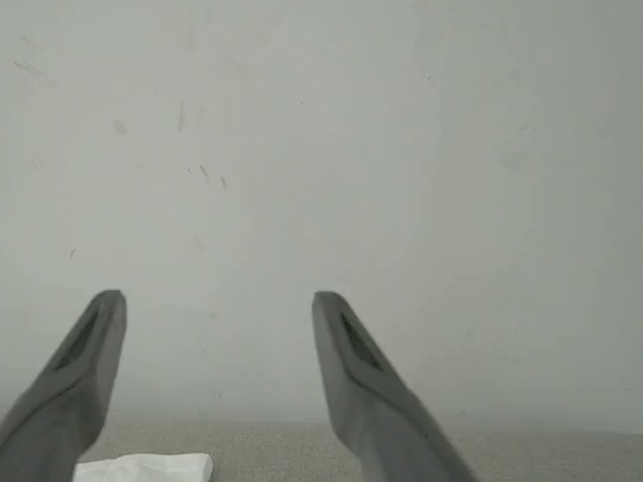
Prompt: Estimate depth: point (380, 409). Reply in plain English.
Response: About 0.083m.

Prompt: What's the camera depth reading for point (193, 57)? Reply in plain English.
Response: Depth: 0.427m.

Prompt: how far away is point (446, 0) from the camera in this shot
Reply in plain English.
Response: Roughly 0.421m from the viewpoint.

Prompt: Which sits closer to the camera, point (455, 409) or point (154, 67), in this frame? Reply in plain English.
Response: That would be point (154, 67).

Prompt: What's the depth of point (559, 244) in this frame? Reply in plain English.
Response: 0.500m from the camera.

